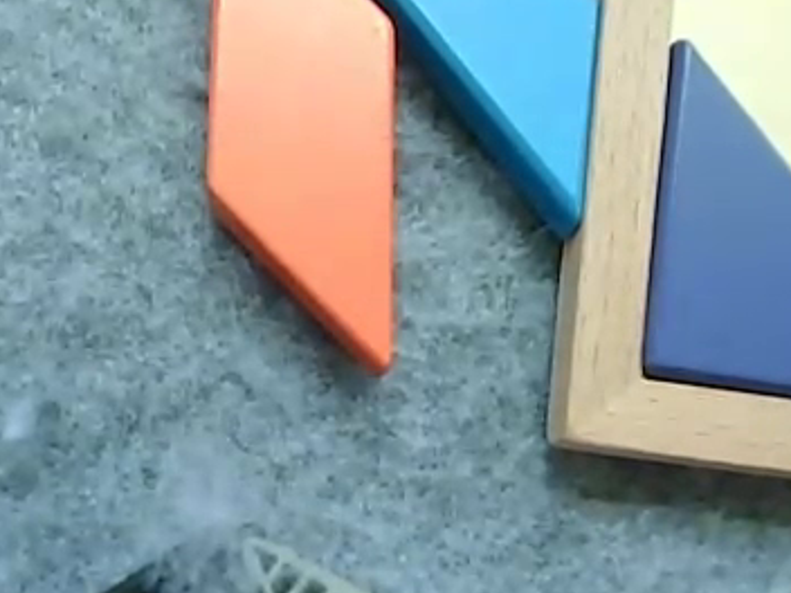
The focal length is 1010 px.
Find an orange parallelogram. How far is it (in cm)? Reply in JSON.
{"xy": [302, 48], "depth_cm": 13.7}
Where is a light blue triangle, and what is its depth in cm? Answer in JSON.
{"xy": [506, 48], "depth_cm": 13.9}
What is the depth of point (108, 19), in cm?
14.6
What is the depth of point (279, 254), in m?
0.133
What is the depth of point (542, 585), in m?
0.137
